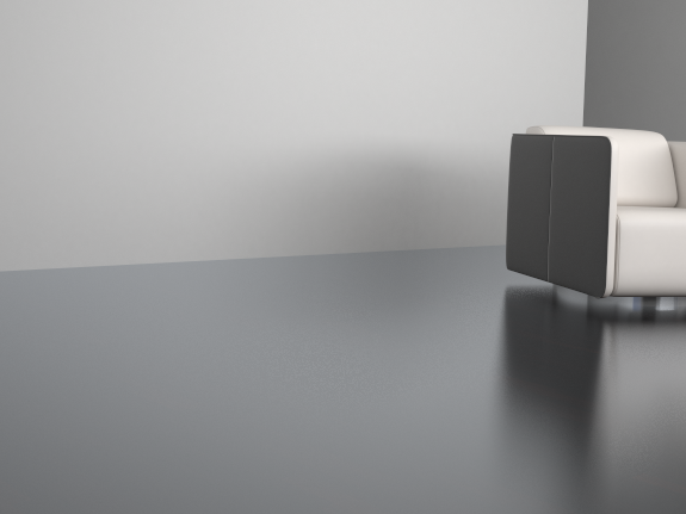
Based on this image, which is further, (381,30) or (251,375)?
(381,30)

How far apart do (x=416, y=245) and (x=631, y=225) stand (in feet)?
6.82

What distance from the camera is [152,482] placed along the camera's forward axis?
1.90 m

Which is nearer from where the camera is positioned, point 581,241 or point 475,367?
point 475,367

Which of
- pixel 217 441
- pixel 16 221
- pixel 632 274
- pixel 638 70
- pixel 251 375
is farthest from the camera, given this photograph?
pixel 638 70

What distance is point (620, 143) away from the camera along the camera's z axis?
4592 mm

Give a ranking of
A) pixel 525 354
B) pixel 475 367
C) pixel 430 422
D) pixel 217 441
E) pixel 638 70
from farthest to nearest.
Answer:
1. pixel 638 70
2. pixel 525 354
3. pixel 475 367
4. pixel 430 422
5. pixel 217 441

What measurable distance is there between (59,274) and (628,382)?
244cm

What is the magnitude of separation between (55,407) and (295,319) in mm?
1283

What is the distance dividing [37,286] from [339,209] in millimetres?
1895

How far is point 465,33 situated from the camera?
19.6ft

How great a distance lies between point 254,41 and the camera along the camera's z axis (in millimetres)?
5016

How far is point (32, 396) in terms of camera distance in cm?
244

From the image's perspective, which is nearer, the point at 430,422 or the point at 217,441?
the point at 217,441

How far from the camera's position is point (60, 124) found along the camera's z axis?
4436 millimetres

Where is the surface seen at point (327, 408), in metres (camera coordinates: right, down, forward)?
(-0.03, 0.33, 2.43)

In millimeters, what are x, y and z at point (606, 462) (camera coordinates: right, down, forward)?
(516, 397, 2109)

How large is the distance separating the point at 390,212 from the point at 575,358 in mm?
2730

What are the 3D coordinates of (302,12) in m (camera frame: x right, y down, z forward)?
(-0.21, -1.22, 5.18)

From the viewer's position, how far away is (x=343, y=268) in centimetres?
491

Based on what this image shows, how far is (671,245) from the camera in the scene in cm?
398

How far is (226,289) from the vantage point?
4138 millimetres

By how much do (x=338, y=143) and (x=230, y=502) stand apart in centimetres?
376
